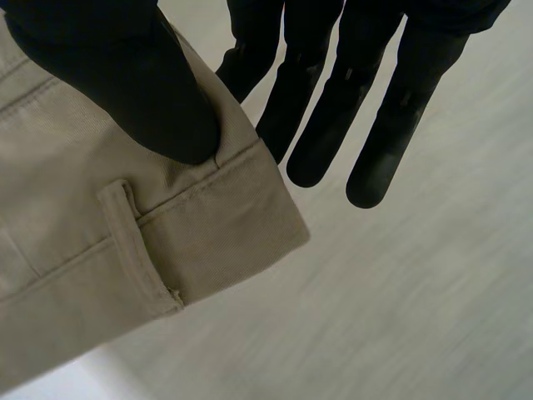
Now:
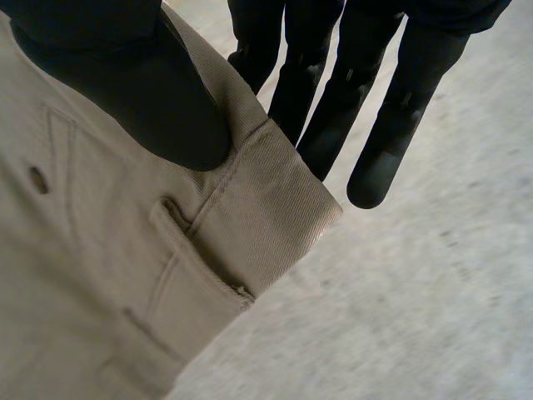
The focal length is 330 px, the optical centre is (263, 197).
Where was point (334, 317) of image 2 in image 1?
[433, 229]
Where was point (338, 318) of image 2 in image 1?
[438, 230]
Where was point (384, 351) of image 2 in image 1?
[489, 260]
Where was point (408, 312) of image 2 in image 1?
[515, 220]
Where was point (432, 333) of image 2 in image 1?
out of view
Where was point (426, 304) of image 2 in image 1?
out of view
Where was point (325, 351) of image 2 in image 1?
[426, 262]
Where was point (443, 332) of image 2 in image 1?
out of view
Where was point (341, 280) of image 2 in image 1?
[439, 191]
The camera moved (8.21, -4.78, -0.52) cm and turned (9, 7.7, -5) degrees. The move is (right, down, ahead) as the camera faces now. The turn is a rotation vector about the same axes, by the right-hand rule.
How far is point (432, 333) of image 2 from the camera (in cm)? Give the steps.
In image 1: out of view, so can't triangulate
Depth ≈ 60.6 cm
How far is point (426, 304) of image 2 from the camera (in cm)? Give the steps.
In image 1: out of view, so can't triangulate
Depth ≈ 61.8 cm
